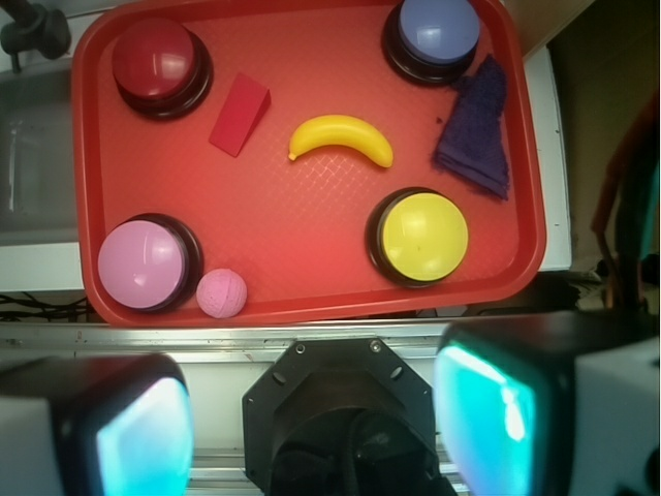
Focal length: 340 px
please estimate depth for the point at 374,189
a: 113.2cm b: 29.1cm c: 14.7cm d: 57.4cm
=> b
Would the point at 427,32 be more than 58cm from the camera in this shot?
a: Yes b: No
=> b
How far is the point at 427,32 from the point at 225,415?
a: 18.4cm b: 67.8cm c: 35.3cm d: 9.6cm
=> c
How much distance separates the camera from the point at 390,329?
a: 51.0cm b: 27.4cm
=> b
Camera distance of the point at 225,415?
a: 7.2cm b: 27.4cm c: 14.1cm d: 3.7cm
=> b
